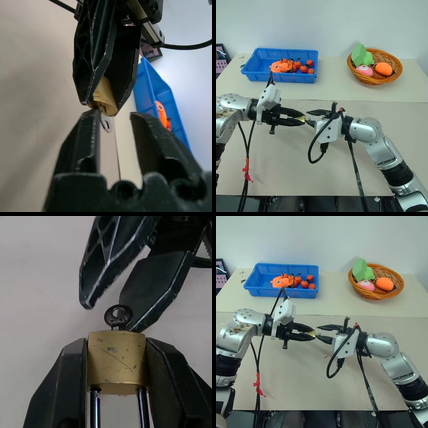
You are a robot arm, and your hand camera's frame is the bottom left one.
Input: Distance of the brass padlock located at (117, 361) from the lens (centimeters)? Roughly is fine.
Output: 9 centimeters or so.
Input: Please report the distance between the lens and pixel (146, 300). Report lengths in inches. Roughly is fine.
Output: About 4 inches.
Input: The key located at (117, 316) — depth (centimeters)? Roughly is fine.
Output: 11 centimeters, roughly.
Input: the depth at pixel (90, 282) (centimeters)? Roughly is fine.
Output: Estimated at 9 centimeters.
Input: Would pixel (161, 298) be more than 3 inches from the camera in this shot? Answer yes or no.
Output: Yes
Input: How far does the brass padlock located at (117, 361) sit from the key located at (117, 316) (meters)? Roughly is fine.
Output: That's roughly 0.02 meters.
